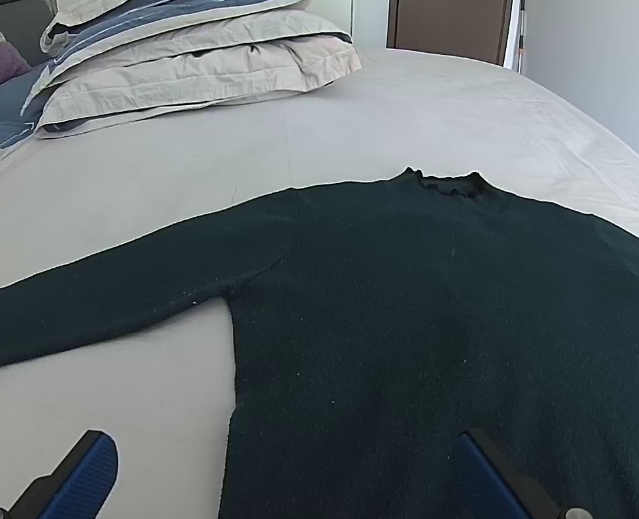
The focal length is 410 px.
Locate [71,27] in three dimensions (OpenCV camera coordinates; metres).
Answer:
(-0.580, -0.600, 0.739)

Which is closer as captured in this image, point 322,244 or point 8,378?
point 8,378

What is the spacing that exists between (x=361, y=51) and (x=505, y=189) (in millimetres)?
985

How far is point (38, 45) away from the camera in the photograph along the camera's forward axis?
1148 millimetres

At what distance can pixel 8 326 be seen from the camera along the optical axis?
279 millimetres

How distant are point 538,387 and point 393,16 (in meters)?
2.855

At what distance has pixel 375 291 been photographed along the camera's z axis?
0.326 meters

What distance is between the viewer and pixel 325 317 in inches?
11.90

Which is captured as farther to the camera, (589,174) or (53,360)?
(589,174)

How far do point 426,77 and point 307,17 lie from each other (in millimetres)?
430

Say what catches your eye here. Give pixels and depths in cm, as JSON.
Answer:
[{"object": "pale grey sheet", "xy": [124, 199], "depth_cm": 46.5}, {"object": "folded duvet", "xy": [202, 40], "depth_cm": 72.1}, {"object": "dark green long-sleeved sweater", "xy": [414, 332], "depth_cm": 29.4}]

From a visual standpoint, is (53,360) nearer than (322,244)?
Yes

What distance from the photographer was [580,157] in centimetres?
67.5

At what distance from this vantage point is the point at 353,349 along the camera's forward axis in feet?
0.914

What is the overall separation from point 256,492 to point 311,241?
9.20 inches

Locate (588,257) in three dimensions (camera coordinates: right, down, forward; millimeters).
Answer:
(305, -12, 386)

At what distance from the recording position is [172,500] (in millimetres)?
194

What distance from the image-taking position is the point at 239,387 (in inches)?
10.03
